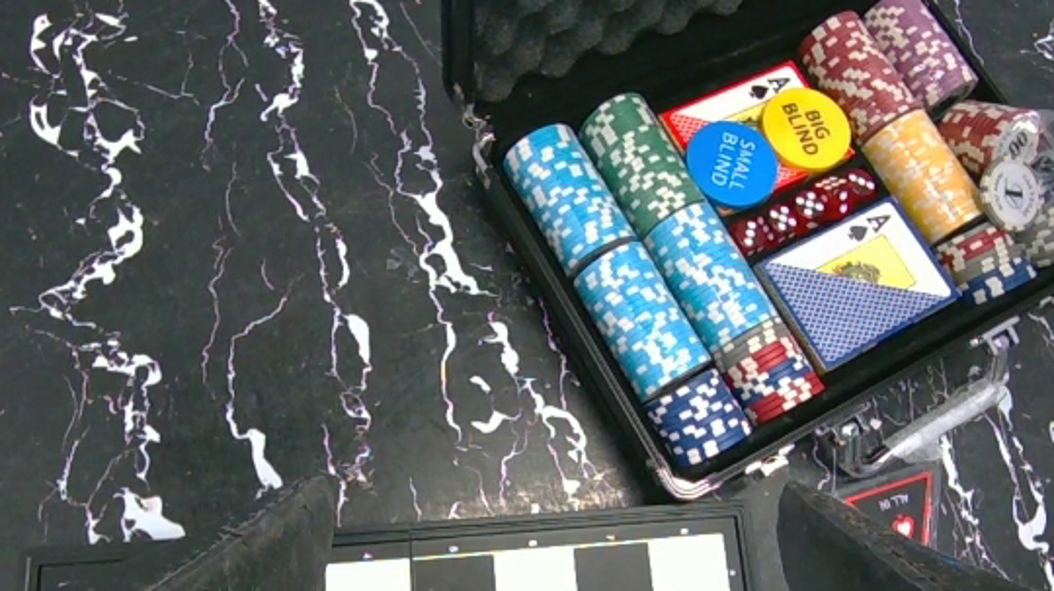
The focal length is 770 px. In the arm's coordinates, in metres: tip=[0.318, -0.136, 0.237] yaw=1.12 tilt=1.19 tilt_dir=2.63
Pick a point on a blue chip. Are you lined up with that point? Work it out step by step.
Blue chip: at (730, 158)
Where the gripper would land, going straight down: (484, 585)
Gap right in the picture ~ 0.119 m
Gap up in the picture ~ 0.218 m
Picture right, in the arm's axes = (cos(yaw), sin(yaw)) = (cos(1.12), sin(1.12)) = (0.436, 0.900)
Picture up, in the arm's axes = (-sin(yaw), cos(yaw)) = (-0.900, 0.436)
Move = gap right * picture right + gap up * picture up = 0.119 * (0.436, 0.900) + 0.218 * (-0.900, 0.436) = (-0.144, 0.202) m
Target = tip + move = (0.318, -0.136) + (-0.144, 0.202) = (0.174, 0.066) m
Distance to move = sqrt((-0.144)**2 + 0.202**2) = 0.248 m
Lined up (within 0.02 m)? 0.248 >= 0.02, so no
